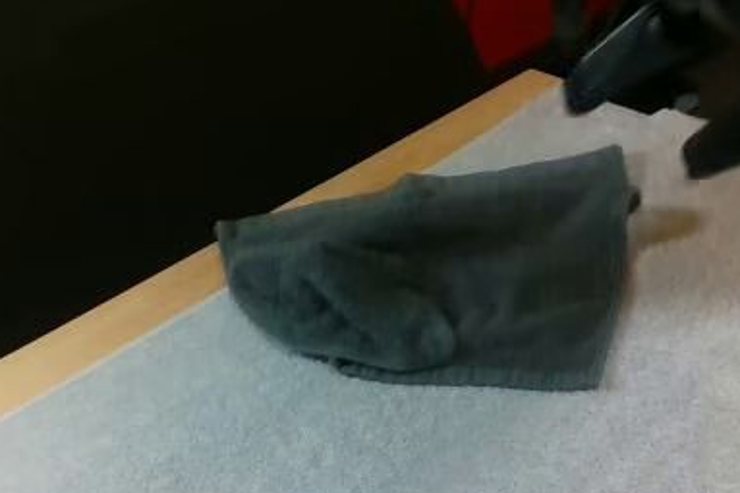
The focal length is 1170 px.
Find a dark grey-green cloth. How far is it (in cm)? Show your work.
Pixel: (480, 277)
Edges: (248, 316), (623, 264)
Size in the image = sqrt((623 - 248)**2 + (316 - 264)**2) = 379 px
Real size ~ 22.3 cm
Depth = focal length * real size / size in the image = 1170 * 22.3 / 379 = 68.8 cm
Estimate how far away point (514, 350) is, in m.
0.641
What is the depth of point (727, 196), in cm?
73.3
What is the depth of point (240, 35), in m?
1.111
